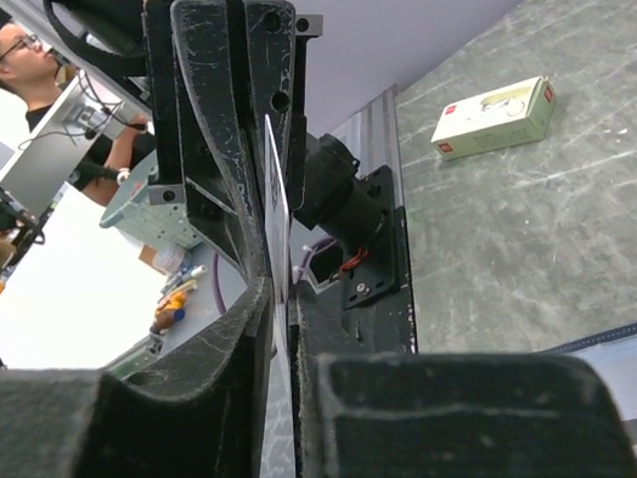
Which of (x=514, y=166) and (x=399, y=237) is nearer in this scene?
(x=514, y=166)

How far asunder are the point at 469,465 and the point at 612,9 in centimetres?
59.0

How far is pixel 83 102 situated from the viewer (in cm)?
96.3

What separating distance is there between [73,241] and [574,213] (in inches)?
106.81

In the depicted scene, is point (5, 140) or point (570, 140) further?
point (5, 140)

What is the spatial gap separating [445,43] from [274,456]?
1.897 ft

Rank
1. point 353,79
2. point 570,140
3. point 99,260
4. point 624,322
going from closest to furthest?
point 624,322
point 570,140
point 353,79
point 99,260

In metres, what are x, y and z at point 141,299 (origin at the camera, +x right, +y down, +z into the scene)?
(-0.971, 0.333, 2.587)

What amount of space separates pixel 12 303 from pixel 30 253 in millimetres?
274

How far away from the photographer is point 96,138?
1032mm

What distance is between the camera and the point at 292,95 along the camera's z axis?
197mm

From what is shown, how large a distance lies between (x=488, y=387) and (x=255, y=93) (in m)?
0.176

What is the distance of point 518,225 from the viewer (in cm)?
41.3

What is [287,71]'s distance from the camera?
194 millimetres

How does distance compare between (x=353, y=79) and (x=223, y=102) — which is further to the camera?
(x=353, y=79)

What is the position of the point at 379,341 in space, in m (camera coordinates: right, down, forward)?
(0.057, 0.095, 0.451)

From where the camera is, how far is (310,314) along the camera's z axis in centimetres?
10.8

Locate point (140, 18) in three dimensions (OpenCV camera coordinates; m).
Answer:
(-0.092, -0.114, 0.240)

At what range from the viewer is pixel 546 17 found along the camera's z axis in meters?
0.556

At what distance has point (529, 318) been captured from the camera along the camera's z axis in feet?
1.169

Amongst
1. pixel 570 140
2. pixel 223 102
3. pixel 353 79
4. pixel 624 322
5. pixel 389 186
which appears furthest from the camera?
pixel 353 79

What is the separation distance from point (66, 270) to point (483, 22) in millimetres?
2501

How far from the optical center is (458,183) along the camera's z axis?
1.648ft
